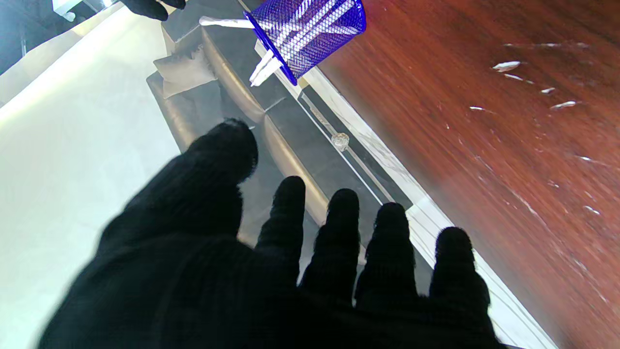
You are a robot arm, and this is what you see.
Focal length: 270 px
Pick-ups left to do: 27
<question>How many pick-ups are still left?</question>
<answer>27 pick-ups</answer>
<question>Estimate the distance between the camera and the holder at (310, 29). Use centimetres.</question>
<answer>25.5 cm</answer>
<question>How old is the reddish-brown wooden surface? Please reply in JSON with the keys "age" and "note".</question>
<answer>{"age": null, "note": "The photo can't show how old the wooden surface is."}</answer>
<question>Camera distance of the spot at pixel (493, 40) in centimetres?</question>
<answer>14.1 cm</answer>
<question>Guess how far the spot at pixel (83, 130) is from the lens. Use centimetres.</question>
<answer>73.7 cm</answer>
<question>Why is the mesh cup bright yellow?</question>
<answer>It's blue, not yellow.</answer>
<question>How far away from the viewer does the spot at pixel (527, 56) sit in centimetres?</question>
<answer>12.9 cm</answer>
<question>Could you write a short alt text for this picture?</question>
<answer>A black gripper hand reaches out beside a scuffed wooden surface, with a mesh cup of white items near the top.</answer>
